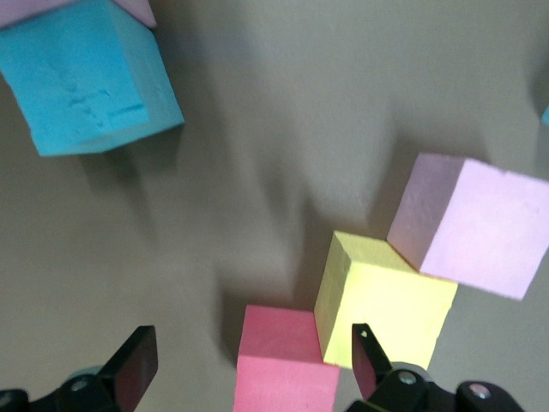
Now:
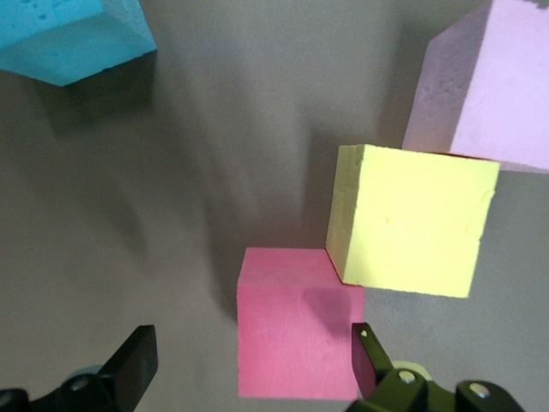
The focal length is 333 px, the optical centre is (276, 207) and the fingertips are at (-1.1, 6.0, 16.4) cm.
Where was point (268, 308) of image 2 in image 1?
[261, 375]
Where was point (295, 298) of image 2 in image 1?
[283, 369]
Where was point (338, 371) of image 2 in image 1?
out of view
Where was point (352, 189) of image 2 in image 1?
[338, 286]
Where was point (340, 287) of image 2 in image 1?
[320, 365]
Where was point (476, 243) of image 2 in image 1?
[434, 341]
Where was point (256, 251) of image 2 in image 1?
[254, 311]
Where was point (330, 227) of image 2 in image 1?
[319, 297]
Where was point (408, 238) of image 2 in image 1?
[379, 333]
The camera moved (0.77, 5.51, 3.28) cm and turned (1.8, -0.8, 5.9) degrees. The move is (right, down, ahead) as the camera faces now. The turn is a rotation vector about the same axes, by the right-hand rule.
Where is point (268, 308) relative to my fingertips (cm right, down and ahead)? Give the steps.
In image 1: (261, 375)
Lens distortion: small
Without the rotation = (261, 375) rotated by (-1.8, 0.8, -5.9) degrees = (284, 389)
Shift in y = 389 - 308 = 81 px
Pixels from centre = 389 - 207 = 182 px
Depth = (focal length · move down - pixels from centre · move ahead) / shift = (333 · 5.51 - 182 · 3.28) / 81 = (1834.83 - 596.96) / 81 = 1237.87 / 81 = 15.3 cm
Right of the camera = (x - centre x) · depth / focal length = (268 - 276) · 15.3 / 333 = -0.4 cm
Down from the camera = (y - centre y) · depth / focal length = (308 - 207) · 15.3 / 333 = 4.6 cm
From the fingertips = (right, down, depth) - fingertips = (-0.4, 4.6, 15.3) - (-1.1, 6.0, 16.4) = (0.7, -1.4, -1.1) cm
Between the fingers? maybe
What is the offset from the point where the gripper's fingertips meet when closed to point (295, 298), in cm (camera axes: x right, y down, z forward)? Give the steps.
In image 1: (283, 369)
Lens distortion: small
Without the rotation = (283, 369) rotated by (-1.8, 0.8, -5.9) degrees = (305, 380)
Shift in y = 380 - 298 = 82 px
Pixels from centre = 380 - 207 = 173 px
Depth = (focal length · move down - pixels from centre · move ahead) / shift = (333 · 5.51 - 173 · 3.28) / 82 = (1834.83 - 567.44) / 82 = 1267.39 / 82 = 15.5 cm
Right of the camera = (x - centre x) · depth / focal length = (295 - 276) · 15.5 / 333 = 0.9 cm
Down from the camera = (y - centre y) · depth / focal length = (298 - 207) · 15.5 / 333 = 4.2 cm
From the fingertips = (right, down, depth) - fingertips = (0.9, 4.2, 15.5) - (-1.1, 6.0, 16.4) = (2.0, -1.8, -0.9) cm
Between the fingers? no
